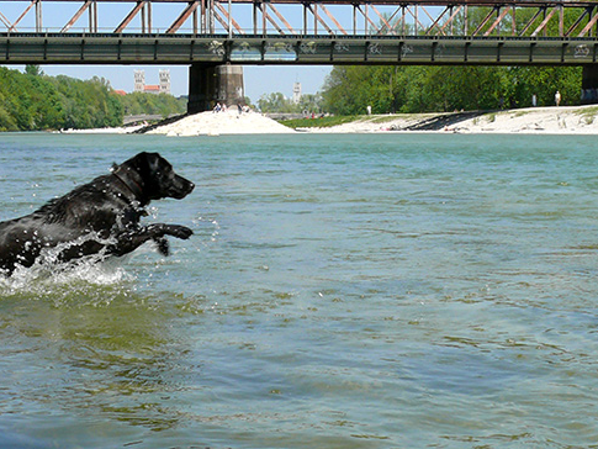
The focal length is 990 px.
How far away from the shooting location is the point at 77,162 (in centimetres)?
3283

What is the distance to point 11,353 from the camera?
17.5 ft

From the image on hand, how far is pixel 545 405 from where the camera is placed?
445cm

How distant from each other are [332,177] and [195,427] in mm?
20366

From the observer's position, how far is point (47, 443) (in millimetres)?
3756

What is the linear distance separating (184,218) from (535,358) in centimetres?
841

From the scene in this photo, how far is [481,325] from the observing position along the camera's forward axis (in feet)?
20.3

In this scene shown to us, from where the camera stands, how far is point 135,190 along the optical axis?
28.6ft

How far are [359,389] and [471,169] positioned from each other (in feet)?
77.7

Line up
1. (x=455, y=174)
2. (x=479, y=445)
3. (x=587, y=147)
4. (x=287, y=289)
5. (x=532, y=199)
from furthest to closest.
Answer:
(x=587, y=147) > (x=455, y=174) > (x=532, y=199) > (x=287, y=289) > (x=479, y=445)

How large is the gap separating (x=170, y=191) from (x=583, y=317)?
4055 mm

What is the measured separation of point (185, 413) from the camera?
13.9ft

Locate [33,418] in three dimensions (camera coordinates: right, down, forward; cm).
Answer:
(-112, 82, 408)

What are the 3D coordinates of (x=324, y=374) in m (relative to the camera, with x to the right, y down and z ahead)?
(0.13, 0.75, 4.96)

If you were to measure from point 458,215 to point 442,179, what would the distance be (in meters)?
9.51

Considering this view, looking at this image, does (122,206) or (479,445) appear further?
(122,206)

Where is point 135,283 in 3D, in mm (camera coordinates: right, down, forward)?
(-1319, 471, 7862)

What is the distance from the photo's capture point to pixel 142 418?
4.14m

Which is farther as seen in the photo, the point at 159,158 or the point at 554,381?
the point at 159,158

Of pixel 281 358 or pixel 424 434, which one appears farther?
pixel 281 358

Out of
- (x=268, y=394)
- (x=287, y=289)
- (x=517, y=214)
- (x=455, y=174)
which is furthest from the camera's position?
(x=455, y=174)

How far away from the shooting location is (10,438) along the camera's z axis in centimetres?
380

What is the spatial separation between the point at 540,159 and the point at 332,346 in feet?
98.0
